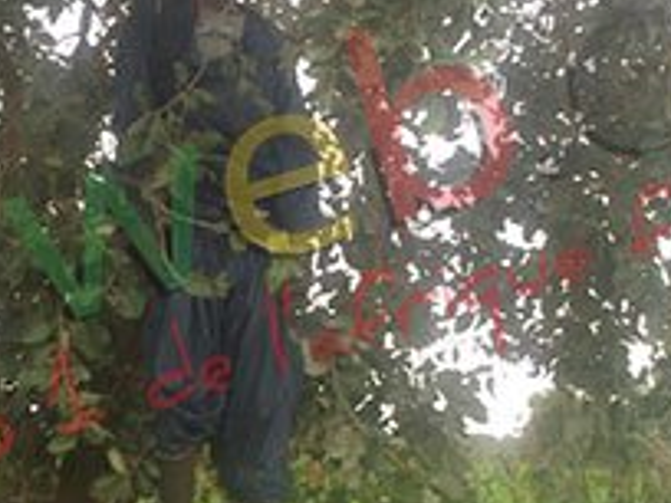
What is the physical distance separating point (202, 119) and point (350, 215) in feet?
1.68

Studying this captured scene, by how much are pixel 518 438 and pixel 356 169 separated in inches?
83.9

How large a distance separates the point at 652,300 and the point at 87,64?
2.01 metres

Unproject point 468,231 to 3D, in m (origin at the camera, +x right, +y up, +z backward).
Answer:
(0.42, 0.06, -5.73)

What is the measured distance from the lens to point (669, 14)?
5.67 meters

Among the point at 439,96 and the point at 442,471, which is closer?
the point at 439,96

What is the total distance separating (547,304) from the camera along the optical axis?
5897 millimetres

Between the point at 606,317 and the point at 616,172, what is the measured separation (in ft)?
1.66

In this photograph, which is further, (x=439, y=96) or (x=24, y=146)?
(x=24, y=146)

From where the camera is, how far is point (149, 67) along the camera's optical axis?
5343 millimetres

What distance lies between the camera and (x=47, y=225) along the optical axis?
223 inches

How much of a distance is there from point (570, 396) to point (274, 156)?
1.40m

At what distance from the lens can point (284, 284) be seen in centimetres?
512

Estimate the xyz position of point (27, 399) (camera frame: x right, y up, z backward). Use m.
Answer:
(-0.95, -0.46, -5.56)

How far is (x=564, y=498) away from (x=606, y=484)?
611 mm

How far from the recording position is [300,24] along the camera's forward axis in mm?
4931

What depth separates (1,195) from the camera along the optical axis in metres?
5.79

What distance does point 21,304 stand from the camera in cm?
561

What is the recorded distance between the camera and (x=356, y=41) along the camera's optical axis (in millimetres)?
4577

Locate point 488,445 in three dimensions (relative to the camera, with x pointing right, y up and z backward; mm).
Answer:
(510, -649, -6078)
